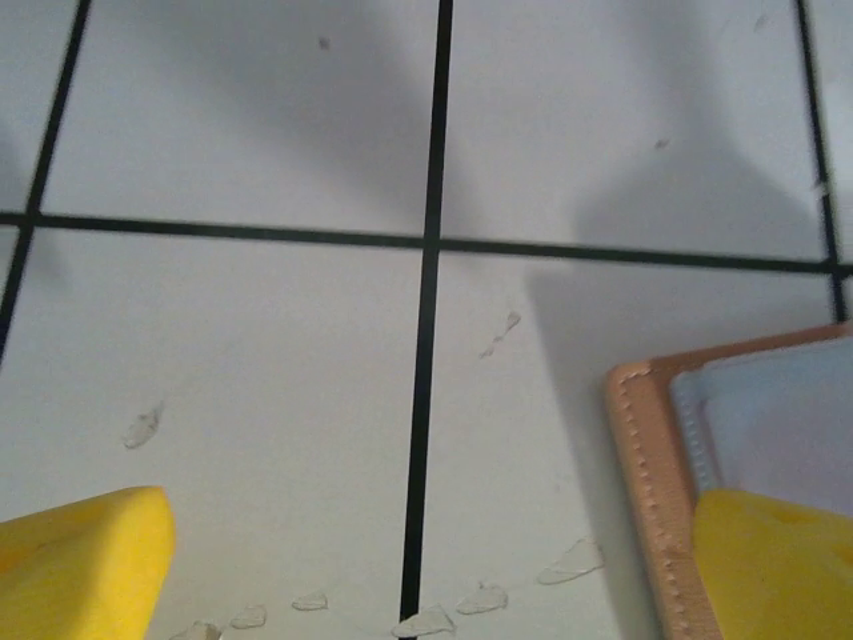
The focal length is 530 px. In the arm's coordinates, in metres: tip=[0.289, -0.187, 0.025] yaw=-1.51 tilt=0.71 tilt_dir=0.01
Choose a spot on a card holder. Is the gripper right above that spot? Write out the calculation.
Card holder: at (644, 420)
Where the gripper would land: (426, 504)
Error right in the picture ≈ 0.047 m
Error up in the picture ≈ 0.018 m
Picture right, in the arm's axes = (cos(yaw), sin(yaw)) = (cos(-1.51), sin(-1.51)) = (0.061, -0.998)
Picture up, in the arm's axes = (-sin(yaw), cos(yaw)) = (0.998, 0.061)
Move = error right × picture right + error up × picture up = 0.047 × (0.061, -0.998) + 0.018 × (0.998, 0.061) = (0.021, -0.046) m
Target = tip + move = (0.289, -0.187) + (0.021, -0.046) = (0.310, -0.233) m
Distance to move = √(0.021² + (-0.046)²) = 0.051 m
Lined up (within 0.02 m)? 0.051 ≥ 0.02, so no
